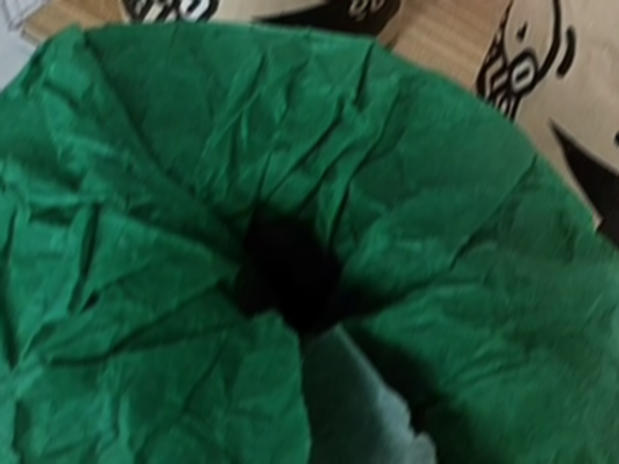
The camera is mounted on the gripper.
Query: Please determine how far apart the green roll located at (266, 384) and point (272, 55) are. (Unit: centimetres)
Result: Around 5.4 centimetres.
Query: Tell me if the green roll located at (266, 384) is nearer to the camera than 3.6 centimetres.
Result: No.
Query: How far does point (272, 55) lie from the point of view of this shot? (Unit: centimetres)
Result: Around 9.5 centimetres.
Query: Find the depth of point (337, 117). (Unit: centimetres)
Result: Around 9.5 centimetres.
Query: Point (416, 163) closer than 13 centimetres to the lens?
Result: Yes.
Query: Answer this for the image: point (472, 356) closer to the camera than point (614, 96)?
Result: Yes.
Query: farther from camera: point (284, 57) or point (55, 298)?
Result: Point (284, 57).
